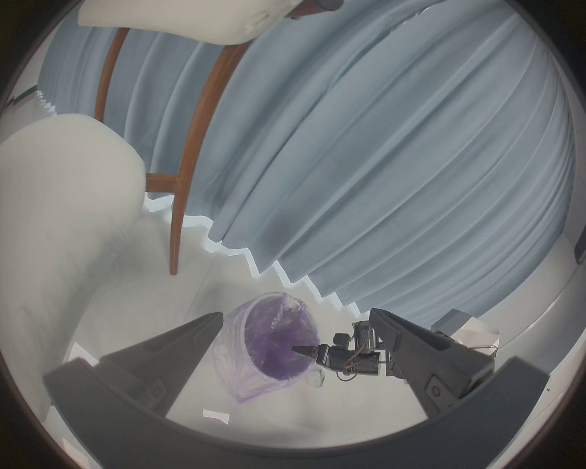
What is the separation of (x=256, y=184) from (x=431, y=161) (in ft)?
1.839

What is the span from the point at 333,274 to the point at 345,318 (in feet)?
1.181

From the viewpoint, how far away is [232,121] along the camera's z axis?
0.363m

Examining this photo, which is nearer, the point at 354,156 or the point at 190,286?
the point at 354,156

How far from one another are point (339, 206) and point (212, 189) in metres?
0.492

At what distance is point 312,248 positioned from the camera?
2.194 ft

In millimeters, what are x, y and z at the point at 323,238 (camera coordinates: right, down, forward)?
(123, 13, 632)

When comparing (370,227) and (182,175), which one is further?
(370,227)

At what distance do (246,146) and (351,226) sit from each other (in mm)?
461

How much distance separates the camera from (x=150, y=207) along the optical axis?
0.516 metres

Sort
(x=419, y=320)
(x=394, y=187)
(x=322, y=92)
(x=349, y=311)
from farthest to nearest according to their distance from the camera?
(x=419, y=320) > (x=349, y=311) > (x=394, y=187) > (x=322, y=92)

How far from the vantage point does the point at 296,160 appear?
418 millimetres

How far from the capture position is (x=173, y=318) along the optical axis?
384 mm

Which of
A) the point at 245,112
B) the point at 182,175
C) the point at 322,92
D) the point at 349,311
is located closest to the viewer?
the point at 182,175

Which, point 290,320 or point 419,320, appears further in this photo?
point 419,320

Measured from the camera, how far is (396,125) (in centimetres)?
31.6

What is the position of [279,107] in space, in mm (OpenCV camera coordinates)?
(-39, -354, 364)

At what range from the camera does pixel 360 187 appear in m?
0.521

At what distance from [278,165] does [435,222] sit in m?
0.614

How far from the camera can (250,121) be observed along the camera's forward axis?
38.8 centimetres

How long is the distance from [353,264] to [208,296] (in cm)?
62.2

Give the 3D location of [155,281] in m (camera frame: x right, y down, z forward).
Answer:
(-0.456, 0.155, 0.406)

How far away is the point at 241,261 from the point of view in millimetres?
689
